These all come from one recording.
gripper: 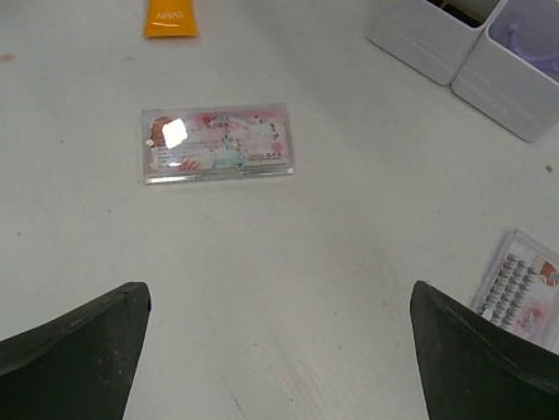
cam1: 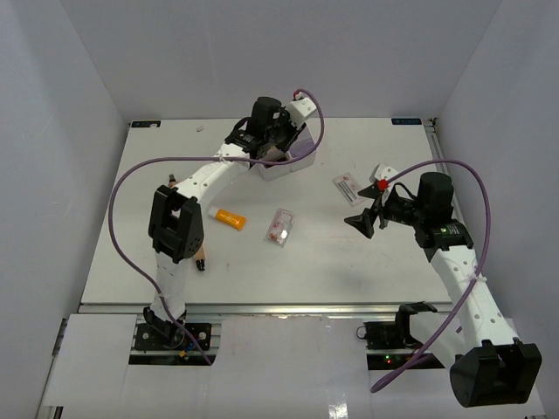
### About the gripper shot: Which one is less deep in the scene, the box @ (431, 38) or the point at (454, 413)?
the point at (454, 413)

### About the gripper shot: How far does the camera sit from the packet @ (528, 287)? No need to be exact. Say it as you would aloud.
thirty-eight centimetres

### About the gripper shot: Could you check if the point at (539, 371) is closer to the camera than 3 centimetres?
no

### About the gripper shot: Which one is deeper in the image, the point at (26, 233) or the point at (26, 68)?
the point at (26, 68)

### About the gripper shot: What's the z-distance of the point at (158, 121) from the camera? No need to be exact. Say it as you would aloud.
forty centimetres

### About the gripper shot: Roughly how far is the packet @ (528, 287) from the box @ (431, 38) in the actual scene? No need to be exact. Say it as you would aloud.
twenty-two centimetres

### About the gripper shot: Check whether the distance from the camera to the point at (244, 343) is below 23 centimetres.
no

